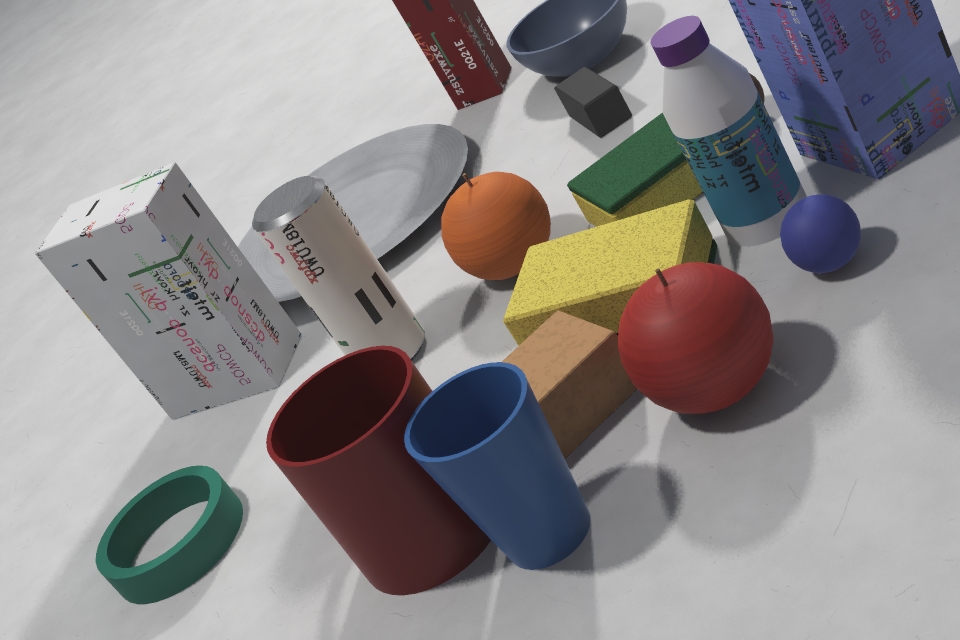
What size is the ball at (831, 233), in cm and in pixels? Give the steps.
True size ≈ 4.2 cm
Edges: (780, 233), (860, 233)
Size in the image = 860 - 780 = 80 px
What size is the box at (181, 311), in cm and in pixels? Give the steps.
True size ≈ 17.3 cm
Edges: (95, 194), (244, 397)
Size in the image = √((244 - 95)² + (397 - 194)²) = 252 px
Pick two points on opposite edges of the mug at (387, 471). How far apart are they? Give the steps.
True size ≈ 13.1 cm
Edges: (315, 374), (462, 570)
Size in the image = √((462 - 315)² + (570 - 374)²) = 245 px
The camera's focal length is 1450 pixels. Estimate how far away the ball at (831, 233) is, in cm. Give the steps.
Distance from the camera = focal length × true size / size in the image = 1450 × 4.2 / 80 = 76.1 cm
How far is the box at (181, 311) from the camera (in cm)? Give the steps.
Distance from the camera = focal length × true size / size in the image = 1450 × 17.3 / 252 = 99.5 cm
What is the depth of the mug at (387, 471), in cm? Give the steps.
Distance from the camera = focal length × true size / size in the image = 1450 × 13.1 / 245 = 77.5 cm
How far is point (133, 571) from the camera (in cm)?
86.8
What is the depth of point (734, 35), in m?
1.076
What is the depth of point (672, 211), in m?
0.852
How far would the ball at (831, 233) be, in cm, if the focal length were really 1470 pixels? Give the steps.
Distance from the camera = focal length × true size / size in the image = 1470 × 4.2 / 80 = 77.2 cm
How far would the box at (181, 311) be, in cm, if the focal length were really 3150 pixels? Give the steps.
Distance from the camera = focal length × true size / size in the image = 3150 × 17.3 / 252 = 216.2 cm
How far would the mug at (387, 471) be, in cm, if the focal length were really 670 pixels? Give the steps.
Distance from the camera = focal length × true size / size in the image = 670 × 13.1 / 245 = 35.8 cm
